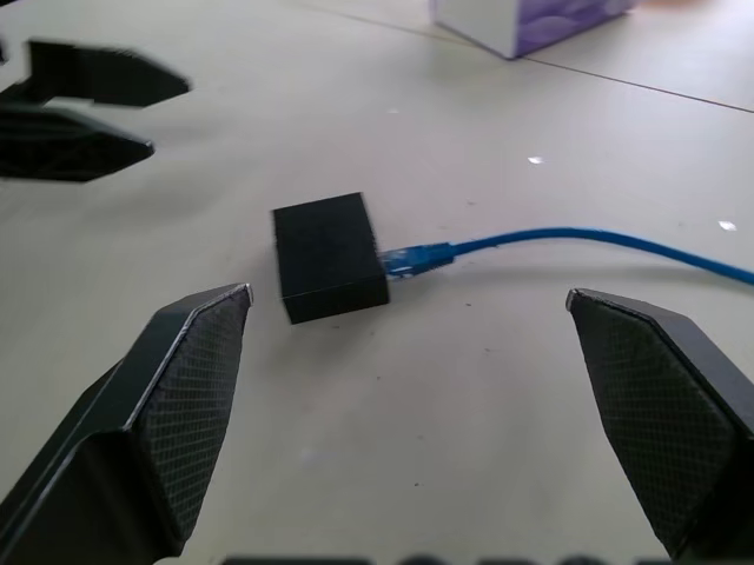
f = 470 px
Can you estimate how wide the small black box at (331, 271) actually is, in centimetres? 4.1
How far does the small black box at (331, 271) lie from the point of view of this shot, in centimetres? 18.9
